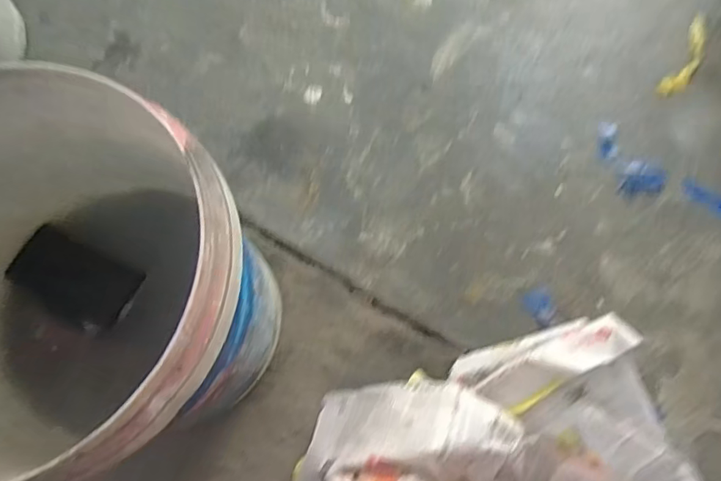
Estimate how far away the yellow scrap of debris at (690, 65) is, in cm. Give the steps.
Opposite edges: (705, 16), (662, 95)
True span: about 15.2 cm
Span in pixels = sqrt((705 - 662)^2 + (95 - 16)^2) = 90 px
Focal length: about 490 px
Distance = focal length * true span / span in pixels = 490 * 15.2 / 90 = 82.8 cm
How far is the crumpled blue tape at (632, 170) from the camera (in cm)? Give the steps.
Opposite edges: (599, 129), (663, 190)
True span: about 13.8 cm
Span in pixels = sqrt((663 - 599)^2 + (190 - 129)^2) = 88 px
Distance = focal length * true span / span in pixels = 490 * 13.8 / 88 = 76.8 cm
